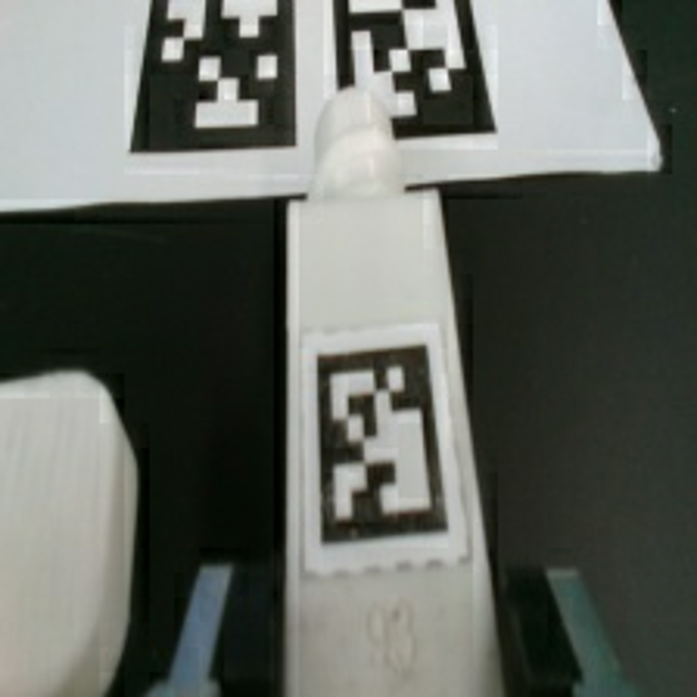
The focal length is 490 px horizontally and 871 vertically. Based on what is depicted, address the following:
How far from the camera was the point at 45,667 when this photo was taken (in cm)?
7.8

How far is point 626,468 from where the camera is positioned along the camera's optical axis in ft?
0.386

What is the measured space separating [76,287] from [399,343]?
93 mm

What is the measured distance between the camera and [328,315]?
0.078 meters

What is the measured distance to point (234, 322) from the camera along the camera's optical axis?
0.125 meters

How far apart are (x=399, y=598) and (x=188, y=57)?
0.131 metres

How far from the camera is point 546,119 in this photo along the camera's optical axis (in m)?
0.156

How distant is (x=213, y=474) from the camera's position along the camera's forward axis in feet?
0.366

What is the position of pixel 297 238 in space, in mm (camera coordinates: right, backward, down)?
(-10, -83, -10)

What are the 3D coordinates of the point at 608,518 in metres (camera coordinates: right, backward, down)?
(0.058, -0.113, 0.023)

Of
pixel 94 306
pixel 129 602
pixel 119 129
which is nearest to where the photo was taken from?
pixel 129 602

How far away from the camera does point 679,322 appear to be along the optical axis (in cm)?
13.2

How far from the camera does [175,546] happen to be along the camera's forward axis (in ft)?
0.348

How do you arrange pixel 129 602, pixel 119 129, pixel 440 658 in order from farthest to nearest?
1. pixel 119 129
2. pixel 129 602
3. pixel 440 658

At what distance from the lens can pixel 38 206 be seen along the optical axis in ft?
0.442

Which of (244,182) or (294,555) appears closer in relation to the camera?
(294,555)

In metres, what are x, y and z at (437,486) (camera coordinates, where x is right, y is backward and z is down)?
(0.012, -0.070, 0.012)

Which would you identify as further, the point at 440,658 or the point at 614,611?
the point at 614,611

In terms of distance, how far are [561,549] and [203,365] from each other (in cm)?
8.7

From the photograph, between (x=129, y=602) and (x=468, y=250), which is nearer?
(x=129, y=602)

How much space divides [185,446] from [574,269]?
105 mm
